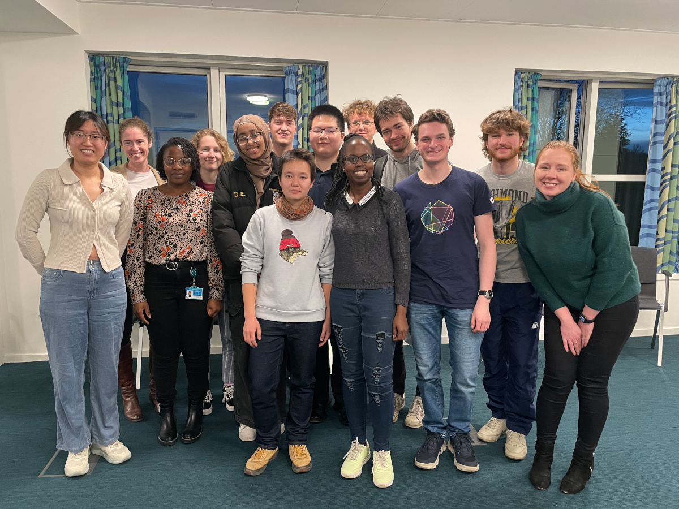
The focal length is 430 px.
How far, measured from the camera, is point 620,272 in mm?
1801

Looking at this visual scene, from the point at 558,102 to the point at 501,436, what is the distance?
11.6 feet

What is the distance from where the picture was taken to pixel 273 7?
3.47 meters

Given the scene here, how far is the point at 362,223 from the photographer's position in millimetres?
1895

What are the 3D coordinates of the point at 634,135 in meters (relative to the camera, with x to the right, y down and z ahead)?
(3.11, -1.25, 4.53)

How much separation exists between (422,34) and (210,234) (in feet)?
9.16

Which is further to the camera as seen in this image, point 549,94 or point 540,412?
point 549,94

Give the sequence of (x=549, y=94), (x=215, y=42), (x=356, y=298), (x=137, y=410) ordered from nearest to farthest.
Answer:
(x=356, y=298) < (x=137, y=410) < (x=215, y=42) < (x=549, y=94)

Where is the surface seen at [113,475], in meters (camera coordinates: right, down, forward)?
(-1.11, 1.09, 2.11)

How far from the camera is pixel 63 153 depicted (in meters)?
3.50

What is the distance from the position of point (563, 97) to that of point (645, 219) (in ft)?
4.82

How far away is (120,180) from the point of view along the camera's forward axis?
7.16 ft

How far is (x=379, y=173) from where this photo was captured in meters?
2.44

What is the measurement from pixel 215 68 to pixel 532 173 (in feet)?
9.60

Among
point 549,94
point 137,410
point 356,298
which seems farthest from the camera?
point 549,94

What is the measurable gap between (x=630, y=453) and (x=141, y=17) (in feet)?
14.7

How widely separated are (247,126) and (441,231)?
3.66ft

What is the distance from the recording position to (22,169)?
3428mm

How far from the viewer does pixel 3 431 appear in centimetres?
251

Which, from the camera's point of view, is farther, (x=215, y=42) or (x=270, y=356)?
(x=215, y=42)

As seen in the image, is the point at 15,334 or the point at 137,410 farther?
the point at 15,334

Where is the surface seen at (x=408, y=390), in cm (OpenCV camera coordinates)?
(49, 97, 305)

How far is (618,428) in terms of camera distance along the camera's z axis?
257 centimetres
